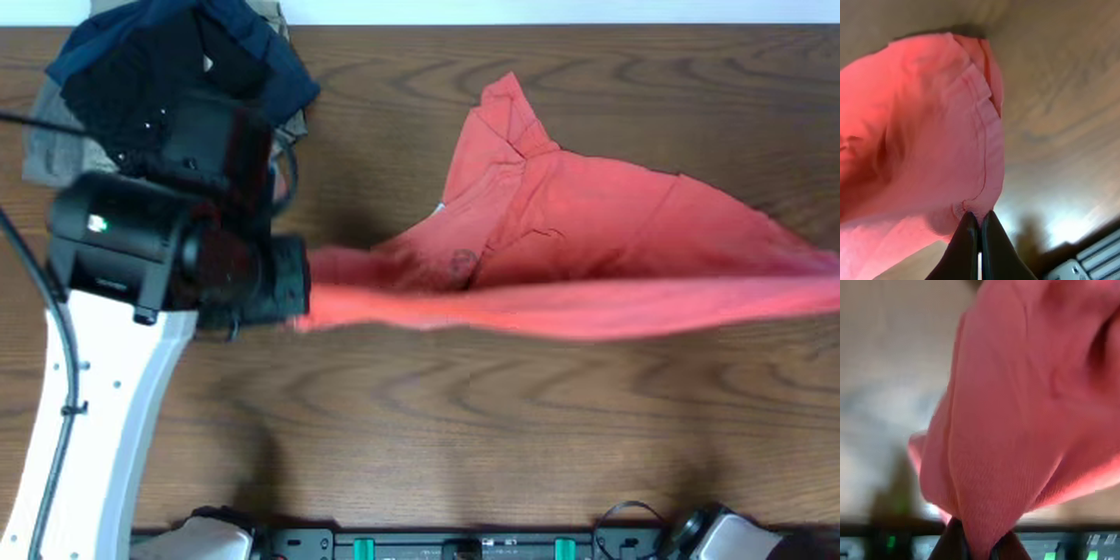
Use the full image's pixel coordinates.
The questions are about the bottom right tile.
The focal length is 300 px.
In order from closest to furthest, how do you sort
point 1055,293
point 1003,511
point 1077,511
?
1. point 1003,511
2. point 1055,293
3. point 1077,511

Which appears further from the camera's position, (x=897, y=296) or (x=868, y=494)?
(x=868, y=494)

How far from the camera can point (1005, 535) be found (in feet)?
0.25

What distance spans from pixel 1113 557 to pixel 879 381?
40.7cm

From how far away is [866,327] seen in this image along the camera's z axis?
335 millimetres

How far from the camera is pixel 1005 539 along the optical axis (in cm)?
7.4

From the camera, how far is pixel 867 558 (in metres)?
0.37

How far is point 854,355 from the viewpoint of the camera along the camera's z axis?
342 millimetres

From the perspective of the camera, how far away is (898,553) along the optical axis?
14.92 inches

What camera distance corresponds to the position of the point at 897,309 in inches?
13.13

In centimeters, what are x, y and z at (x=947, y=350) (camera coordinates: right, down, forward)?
(-3.8, -8.2, 35.3)

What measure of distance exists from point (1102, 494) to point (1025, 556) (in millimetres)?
404

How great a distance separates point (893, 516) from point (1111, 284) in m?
0.37

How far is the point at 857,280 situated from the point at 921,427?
0.18 meters

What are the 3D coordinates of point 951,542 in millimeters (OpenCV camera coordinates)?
(-7, 29, 72)

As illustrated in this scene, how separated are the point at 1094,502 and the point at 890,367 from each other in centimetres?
33.3

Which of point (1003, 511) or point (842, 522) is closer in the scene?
point (1003, 511)

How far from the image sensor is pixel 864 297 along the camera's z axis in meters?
0.33

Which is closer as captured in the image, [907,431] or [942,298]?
[942,298]

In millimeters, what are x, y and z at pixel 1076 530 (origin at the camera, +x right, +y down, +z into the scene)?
(140, 162, 436)

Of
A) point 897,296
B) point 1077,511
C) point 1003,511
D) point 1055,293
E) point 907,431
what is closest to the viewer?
point 1003,511

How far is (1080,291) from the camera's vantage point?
0.876 feet

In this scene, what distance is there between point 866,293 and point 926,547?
0.31 meters
